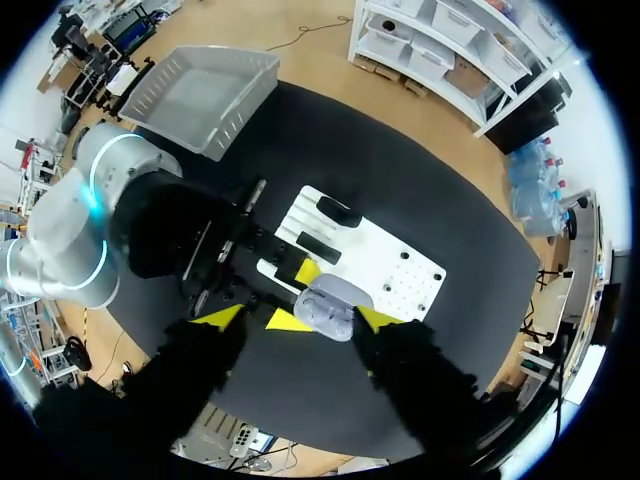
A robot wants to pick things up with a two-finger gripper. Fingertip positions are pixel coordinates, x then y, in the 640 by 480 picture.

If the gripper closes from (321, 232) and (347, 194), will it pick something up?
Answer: Yes

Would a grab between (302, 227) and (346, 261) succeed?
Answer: No

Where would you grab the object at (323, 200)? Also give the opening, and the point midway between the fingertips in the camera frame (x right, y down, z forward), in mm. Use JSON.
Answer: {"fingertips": [[329, 227], [345, 201]], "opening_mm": 49, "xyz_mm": [47, -28, 322]}

